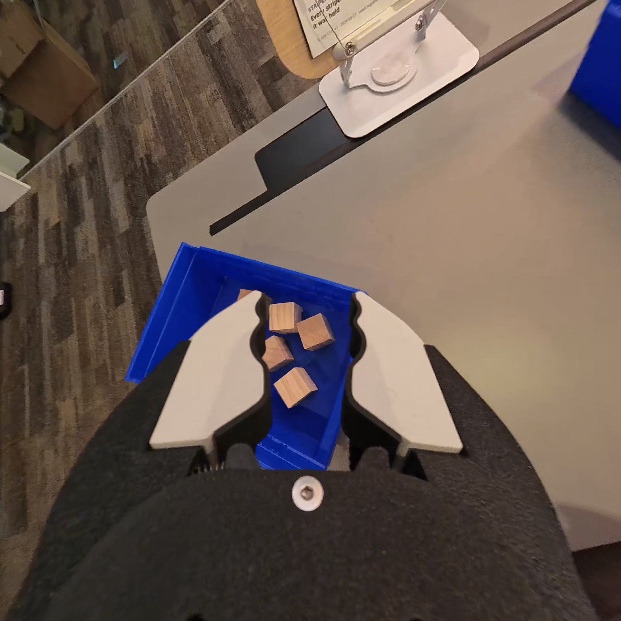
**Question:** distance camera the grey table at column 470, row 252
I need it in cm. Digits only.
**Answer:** 35.0

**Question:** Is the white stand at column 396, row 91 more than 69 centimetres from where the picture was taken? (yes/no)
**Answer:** No.

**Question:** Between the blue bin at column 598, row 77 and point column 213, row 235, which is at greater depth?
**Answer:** point column 213, row 235

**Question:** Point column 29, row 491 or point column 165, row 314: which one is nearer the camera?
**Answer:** point column 165, row 314

